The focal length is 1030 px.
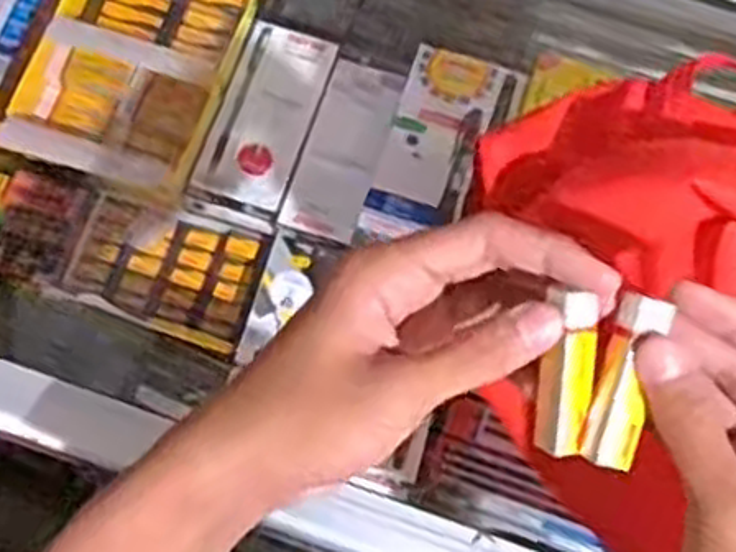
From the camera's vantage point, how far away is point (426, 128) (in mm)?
705

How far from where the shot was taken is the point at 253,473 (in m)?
0.361

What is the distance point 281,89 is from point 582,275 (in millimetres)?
435

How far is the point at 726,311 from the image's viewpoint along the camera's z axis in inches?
13.95

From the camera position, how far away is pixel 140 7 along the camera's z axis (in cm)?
76.1

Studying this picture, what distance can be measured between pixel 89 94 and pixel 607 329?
0.476 metres

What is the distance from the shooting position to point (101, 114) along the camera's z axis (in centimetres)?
72.6

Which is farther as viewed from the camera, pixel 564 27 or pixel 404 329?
pixel 564 27

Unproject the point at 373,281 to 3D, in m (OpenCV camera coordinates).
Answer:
(0.002, 0.002, 0.363)

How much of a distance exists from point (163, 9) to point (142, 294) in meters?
0.214

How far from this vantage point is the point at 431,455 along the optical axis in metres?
0.668

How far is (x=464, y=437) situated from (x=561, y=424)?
30.9 centimetres

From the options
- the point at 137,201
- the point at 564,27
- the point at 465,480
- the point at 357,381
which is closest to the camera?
the point at 357,381

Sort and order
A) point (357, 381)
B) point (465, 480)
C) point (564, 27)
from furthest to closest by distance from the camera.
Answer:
point (564, 27) → point (465, 480) → point (357, 381)

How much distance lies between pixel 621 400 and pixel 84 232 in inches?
18.84

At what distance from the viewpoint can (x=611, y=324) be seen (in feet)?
1.212

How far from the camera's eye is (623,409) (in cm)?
36.1

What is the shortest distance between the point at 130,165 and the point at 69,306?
10.4 cm

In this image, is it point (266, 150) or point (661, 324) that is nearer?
point (661, 324)

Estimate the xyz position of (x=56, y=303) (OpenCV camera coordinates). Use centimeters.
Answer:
(-20.7, 1.8, 68.3)

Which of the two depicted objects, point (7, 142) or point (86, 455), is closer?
point (86, 455)

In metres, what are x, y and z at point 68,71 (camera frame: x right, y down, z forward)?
(-0.212, -0.145, 0.727)

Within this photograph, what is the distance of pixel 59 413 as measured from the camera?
473 millimetres
